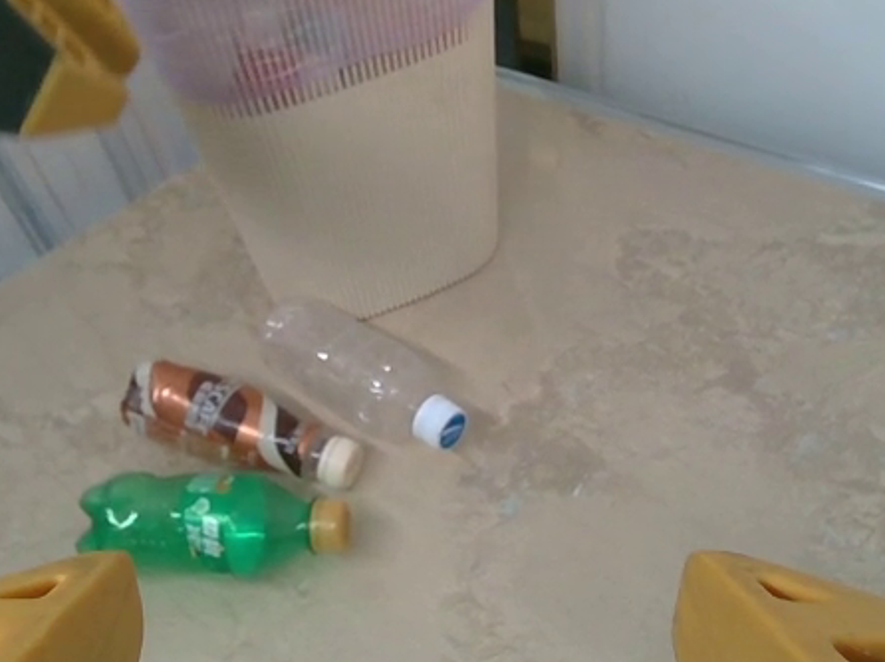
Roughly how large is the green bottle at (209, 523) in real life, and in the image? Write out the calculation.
Real size ≈ 15.5 cm
Edges: (92, 522), (350, 526)
Size in the image = sqrt((350 - 92)^2 + (526 - 522)^2) = 258 px
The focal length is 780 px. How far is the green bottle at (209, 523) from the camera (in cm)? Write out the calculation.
Distance = focal length * real size / size in the image = 780 * 15.5 / 258 = 46.9 cm
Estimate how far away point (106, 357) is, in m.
0.642
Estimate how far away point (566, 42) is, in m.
0.893
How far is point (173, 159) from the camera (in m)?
0.904
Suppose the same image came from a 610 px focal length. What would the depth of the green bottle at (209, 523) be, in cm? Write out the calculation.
Distance = focal length * real size / size in the image = 610 * 15.5 / 258 = 36.6 cm
